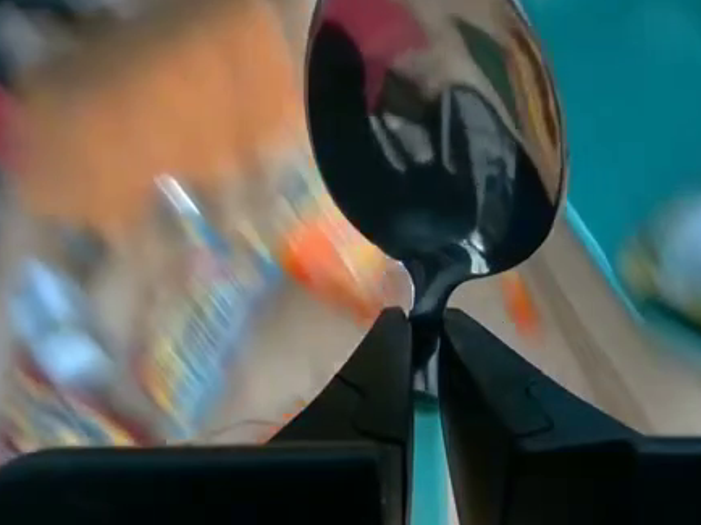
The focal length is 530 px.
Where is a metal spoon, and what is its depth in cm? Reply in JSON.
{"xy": [433, 107], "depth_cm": 10.4}
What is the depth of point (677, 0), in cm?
35.6
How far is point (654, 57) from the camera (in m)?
0.377
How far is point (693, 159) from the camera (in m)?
0.339
